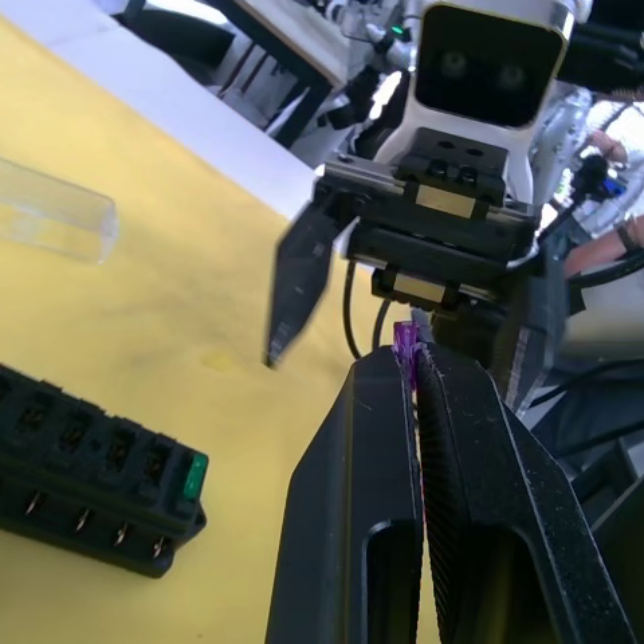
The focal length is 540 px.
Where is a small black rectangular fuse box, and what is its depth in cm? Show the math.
Location: (57, 467)
Edge pixels: (41, 540), (87, 402)
Apparent size = √((87 − 41)² + (540 − 402)²) = 145 px
Actual size ≈ 5.0 cm
Distance = focal length × actual size ÷ apparent size = 540 × 5.0 ÷ 145 = 18.6 cm
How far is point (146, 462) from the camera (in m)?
0.206
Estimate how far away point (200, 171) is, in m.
0.498
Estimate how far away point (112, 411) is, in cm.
25.1
